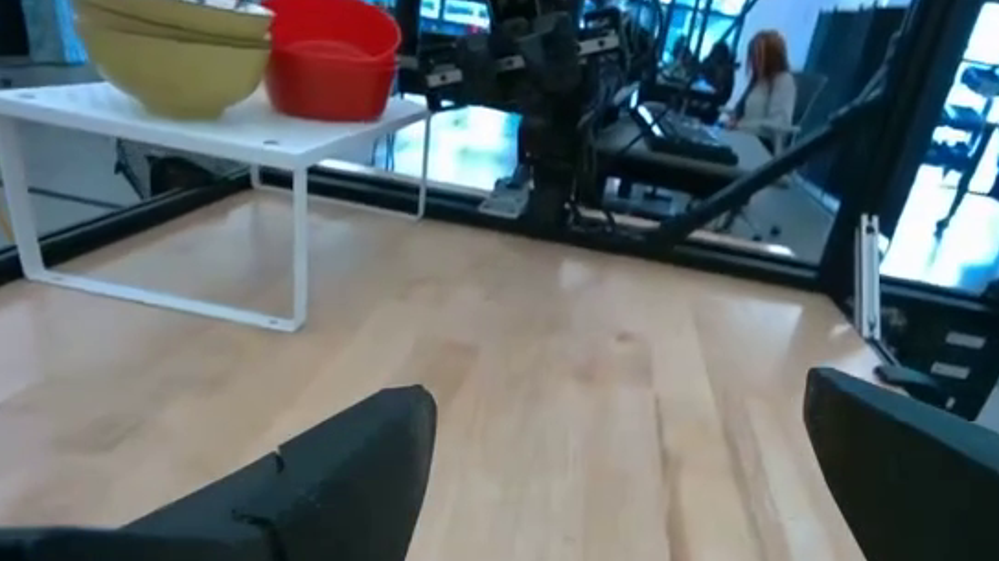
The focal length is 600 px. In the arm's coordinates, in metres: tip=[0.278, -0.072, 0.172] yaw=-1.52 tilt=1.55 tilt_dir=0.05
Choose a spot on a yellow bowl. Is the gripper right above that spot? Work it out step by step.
Yellow bowl: pixel (190, 78)
Going straight down, the gripper lands: below the image
Offset right in the image ≈ -0.259 m
Offset up in the image ≈ 0.311 m
Image right, in the arm's axes = (cos(yaw), sin(yaw)) = (cos(-1.52), sin(-1.52)) = (0.051, -0.999)
Image up, in the arm's axes = (-sin(yaw), cos(yaw)) = (0.999, 0.051)
Move = offset right × image right + offset up × image up = -0.259 × (0.051, -0.999) + 0.311 × (0.999, 0.051) = (0.297, 0.275) m
New position = tip + move = (0.278, -0.072) + (0.297, 0.275) = (0.575, 0.203) m
Distance to move = √(0.297² + 0.275²) = 0.405 m
Lined up (within 0.02 m)? 0.405 ≥ 0.02, so no
